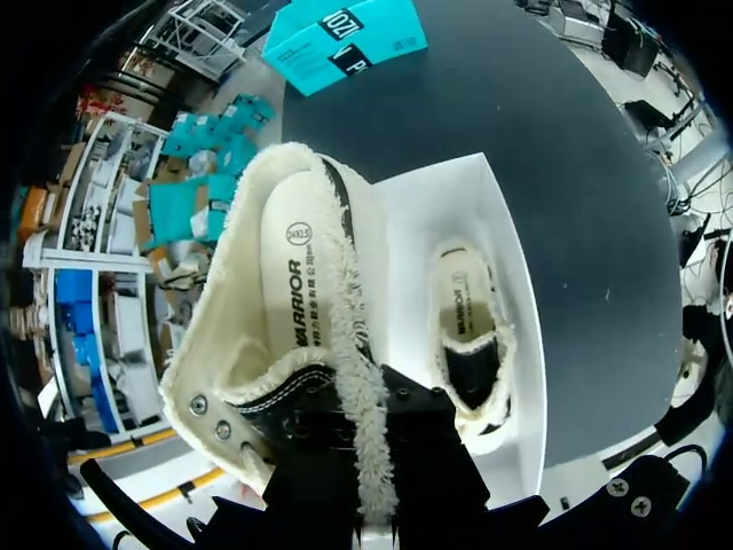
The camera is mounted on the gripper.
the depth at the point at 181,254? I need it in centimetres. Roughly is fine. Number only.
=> 131
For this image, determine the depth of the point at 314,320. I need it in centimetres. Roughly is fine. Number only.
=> 11
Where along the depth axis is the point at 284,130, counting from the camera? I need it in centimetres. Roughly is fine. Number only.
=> 42
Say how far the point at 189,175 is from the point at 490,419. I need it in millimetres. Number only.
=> 2342
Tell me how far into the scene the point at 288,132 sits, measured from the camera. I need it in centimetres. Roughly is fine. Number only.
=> 42
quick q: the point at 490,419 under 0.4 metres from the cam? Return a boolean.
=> True
